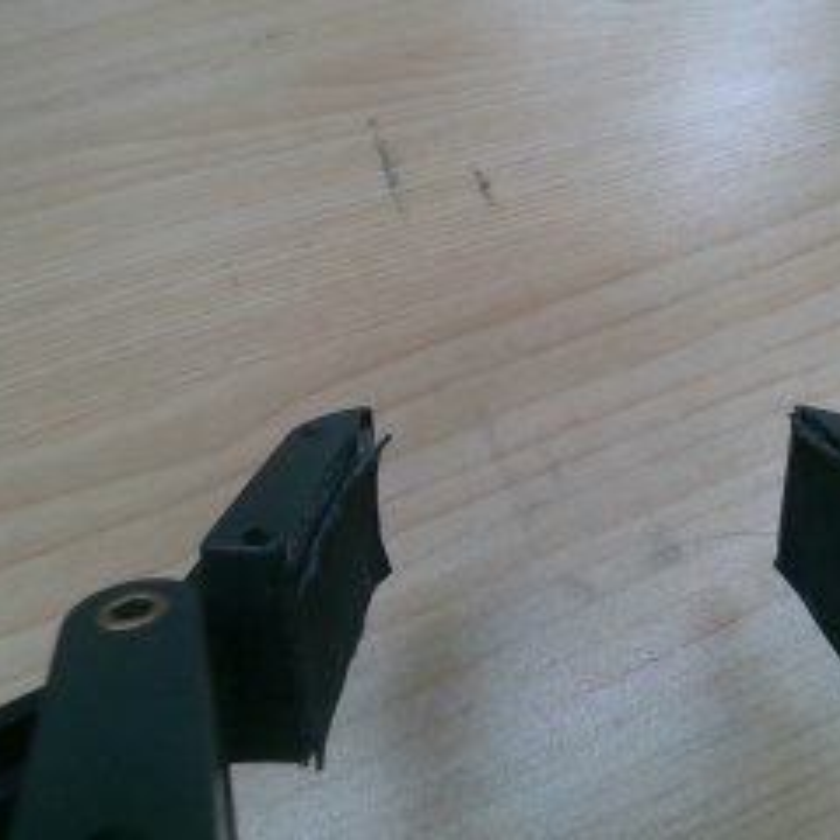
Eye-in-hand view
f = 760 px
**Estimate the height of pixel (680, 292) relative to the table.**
~0.0 in.

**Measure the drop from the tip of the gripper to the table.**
~1.0 in.

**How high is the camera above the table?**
~4.9 in.

